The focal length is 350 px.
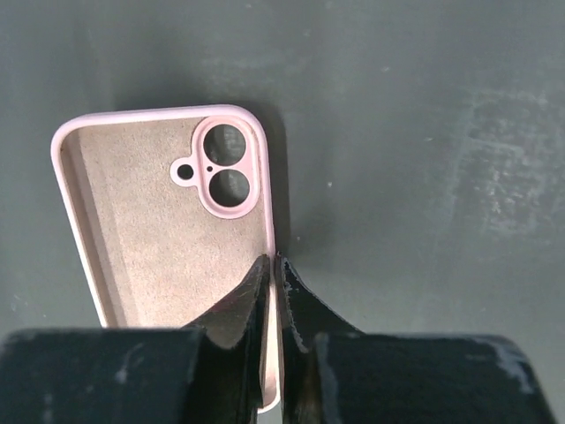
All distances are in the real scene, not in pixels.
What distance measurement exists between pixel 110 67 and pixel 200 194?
0.064 meters

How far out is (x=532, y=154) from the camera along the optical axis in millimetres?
115

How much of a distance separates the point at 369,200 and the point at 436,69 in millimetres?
51

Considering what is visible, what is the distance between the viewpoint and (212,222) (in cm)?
15.2

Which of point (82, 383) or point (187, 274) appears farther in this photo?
point (187, 274)

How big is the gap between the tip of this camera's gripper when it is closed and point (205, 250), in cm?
3.3

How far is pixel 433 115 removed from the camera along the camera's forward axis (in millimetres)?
119

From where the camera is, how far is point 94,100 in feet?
0.486

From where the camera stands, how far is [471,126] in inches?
4.60

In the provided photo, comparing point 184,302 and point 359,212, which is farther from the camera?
point 184,302

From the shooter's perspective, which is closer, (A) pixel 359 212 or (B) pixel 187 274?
(A) pixel 359 212

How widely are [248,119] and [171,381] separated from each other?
4.28 inches

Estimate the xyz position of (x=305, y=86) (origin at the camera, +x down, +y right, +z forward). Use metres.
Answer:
(-0.047, 0.008, 0.125)

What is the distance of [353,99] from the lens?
0.404ft

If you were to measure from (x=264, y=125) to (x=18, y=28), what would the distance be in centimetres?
11.3

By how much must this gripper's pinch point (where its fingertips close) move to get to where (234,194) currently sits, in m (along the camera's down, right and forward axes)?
(-0.029, -0.017, -0.001)

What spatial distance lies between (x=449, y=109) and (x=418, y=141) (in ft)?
0.046

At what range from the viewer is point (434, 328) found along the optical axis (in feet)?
0.489

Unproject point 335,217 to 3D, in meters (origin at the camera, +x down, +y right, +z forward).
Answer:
(0.001, 0.022, 0.141)

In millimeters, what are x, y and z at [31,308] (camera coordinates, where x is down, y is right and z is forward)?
(58, -156, 213)

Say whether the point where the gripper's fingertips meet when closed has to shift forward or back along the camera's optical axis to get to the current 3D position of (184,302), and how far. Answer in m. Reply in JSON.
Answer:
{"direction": "forward", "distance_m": 0.022}

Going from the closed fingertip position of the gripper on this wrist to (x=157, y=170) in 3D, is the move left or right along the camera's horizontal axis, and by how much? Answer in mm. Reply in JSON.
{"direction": "left", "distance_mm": 49}

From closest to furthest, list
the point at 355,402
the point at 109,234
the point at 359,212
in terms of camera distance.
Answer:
the point at 355,402 → the point at 359,212 → the point at 109,234

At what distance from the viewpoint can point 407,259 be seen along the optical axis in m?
0.140

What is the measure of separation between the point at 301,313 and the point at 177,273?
3.80 inches

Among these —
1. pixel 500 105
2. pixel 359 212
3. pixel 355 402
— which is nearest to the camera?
pixel 355 402

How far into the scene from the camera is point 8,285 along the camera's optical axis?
210mm
